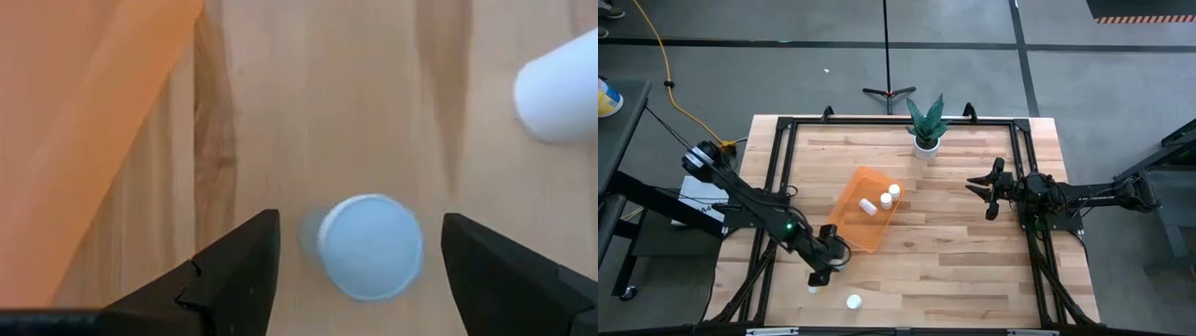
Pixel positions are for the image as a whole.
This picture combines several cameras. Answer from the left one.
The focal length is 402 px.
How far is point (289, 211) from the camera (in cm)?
16.0
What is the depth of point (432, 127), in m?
0.178
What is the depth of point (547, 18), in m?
0.200
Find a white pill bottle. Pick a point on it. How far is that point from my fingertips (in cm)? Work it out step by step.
Where the fingertips would meet: at (367, 233), depth ~ 11.0 cm
White pill bottle: at (367, 246), depth ~ 10.3 cm
Ahead = object depth - fingertip depth = 10.3 - 11.0 = -0.7 cm
Right of the fingertips ~ -0.1 cm
Down from the fingertips ~ 0.2 cm
Straight-line distance = sqrt(ahead**2 + right**2 + down**2) = sqrt((-0.7)**2 + (-0.1)**2 + 0.2**2) = 0.7 cm
